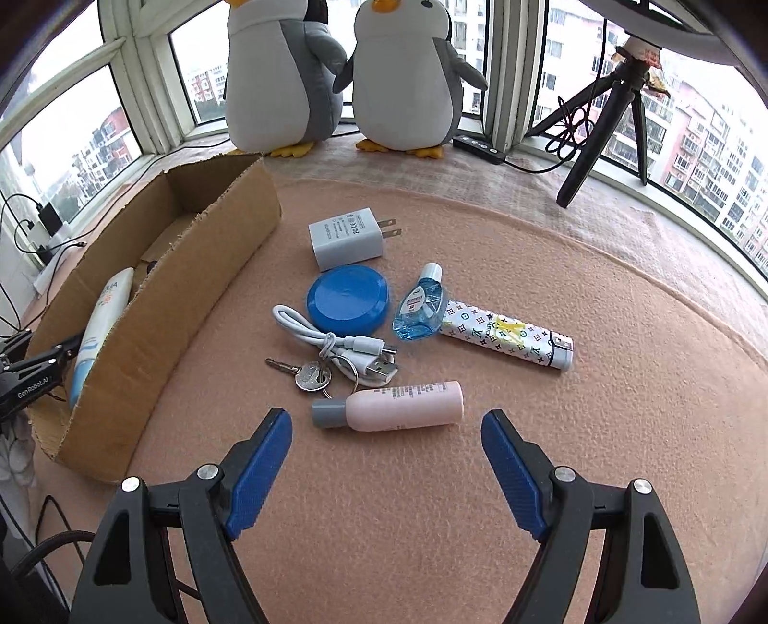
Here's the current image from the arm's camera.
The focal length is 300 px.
Question: Relative to the camera, what is the 3D location of the blue round lid? Give three values in cm along the axes x right, y down, z forward.
Answer: (-2.1, -1.8, 16.8)

Question: Relative to the camera, what is the 3D location of the white wall charger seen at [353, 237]? Give three values in cm along the axes x right, y down, z forward.
Answer: (-2.1, -6.2, 18.5)

Question: where is the small pink bottle relative to the camera? answer as x, y, z in cm, using x right, y down, z forward.
Answer: (2.1, 3.2, 13.0)

Question: Hey, could you tell me where the patterned tube sits relative to the gripper camera? Give me x, y, z in cm, with the axes defined as x right, y down, z forward.
Answer: (6.3, 0.0, 15.6)

